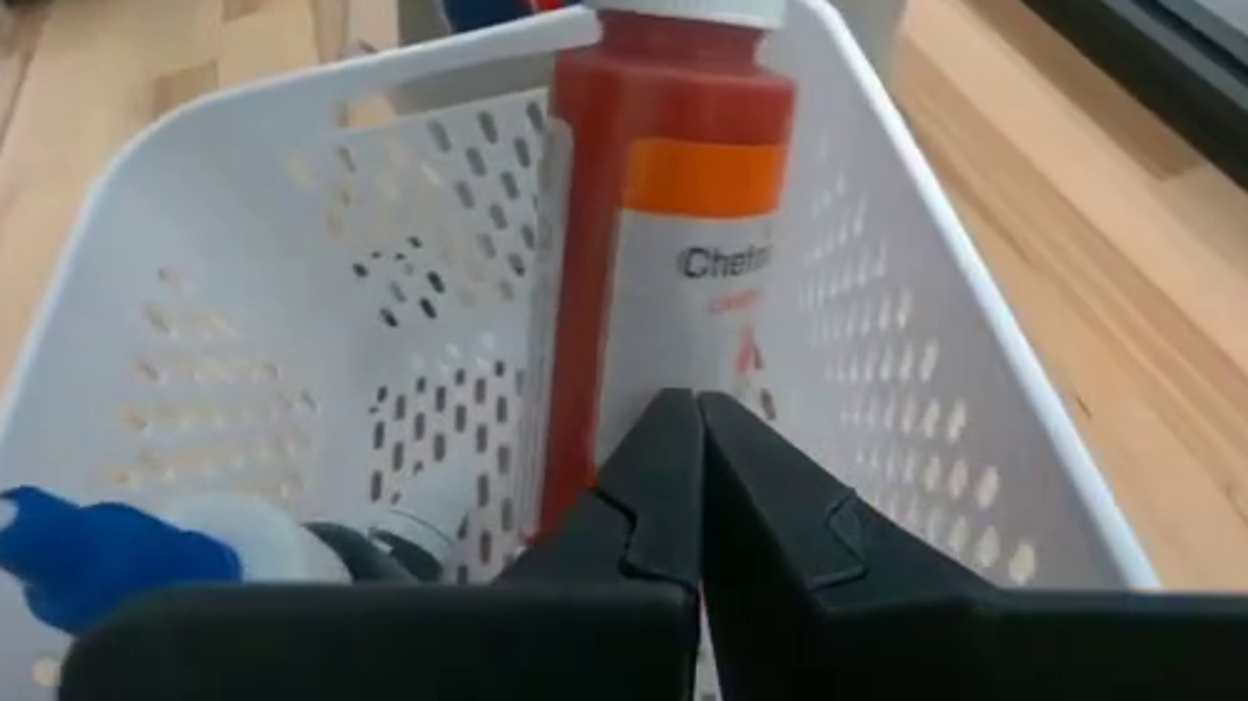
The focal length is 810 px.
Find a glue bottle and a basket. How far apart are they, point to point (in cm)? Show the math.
Glue bottle: pixel (667, 100), depth ≈ 10.0 cm
Basket: pixel (274, 354), depth ≈ 18.4 cm
Offset across the image ≈ 9.4 cm
Depth offset = 18.4 - 10.0 = 8.4 cm
Distance = √(offset across the image² + depth offset²) = √(9.4² + 8.4²) = 12.6 cm
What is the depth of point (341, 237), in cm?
19.5
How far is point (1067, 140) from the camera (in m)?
0.239
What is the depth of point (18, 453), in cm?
11.6
